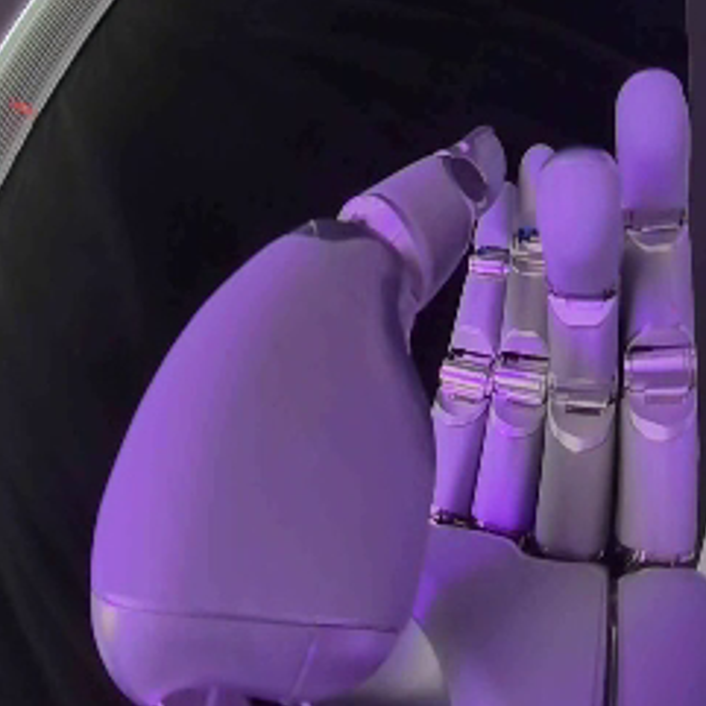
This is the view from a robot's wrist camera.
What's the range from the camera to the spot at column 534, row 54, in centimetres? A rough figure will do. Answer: Around 57 cm.
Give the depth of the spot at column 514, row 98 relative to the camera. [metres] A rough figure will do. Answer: 0.57 m, roughly.
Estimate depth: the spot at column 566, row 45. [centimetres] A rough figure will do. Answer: 55 cm, roughly.
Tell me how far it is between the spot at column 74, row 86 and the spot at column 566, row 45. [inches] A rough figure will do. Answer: My estimate is 54 in.
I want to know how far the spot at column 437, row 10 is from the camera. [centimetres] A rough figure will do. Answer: The depth is 63 cm.
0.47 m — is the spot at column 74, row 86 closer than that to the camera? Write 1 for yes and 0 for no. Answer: 0
